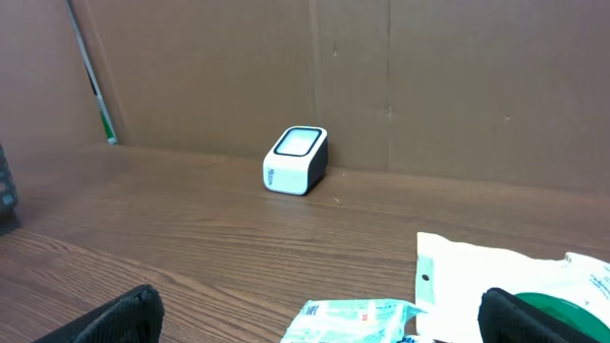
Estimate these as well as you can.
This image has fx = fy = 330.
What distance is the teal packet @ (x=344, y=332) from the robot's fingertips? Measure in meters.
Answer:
0.187
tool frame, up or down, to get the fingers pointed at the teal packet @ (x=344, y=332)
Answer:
down
